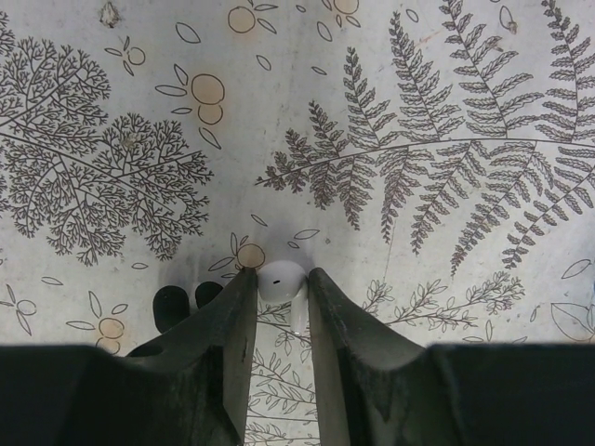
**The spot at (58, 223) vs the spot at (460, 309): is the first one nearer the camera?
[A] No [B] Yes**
B

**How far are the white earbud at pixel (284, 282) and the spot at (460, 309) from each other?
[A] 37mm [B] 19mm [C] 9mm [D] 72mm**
D

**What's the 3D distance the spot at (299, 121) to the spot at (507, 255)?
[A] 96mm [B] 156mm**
A

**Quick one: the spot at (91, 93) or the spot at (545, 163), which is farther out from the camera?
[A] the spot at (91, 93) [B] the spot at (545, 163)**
B

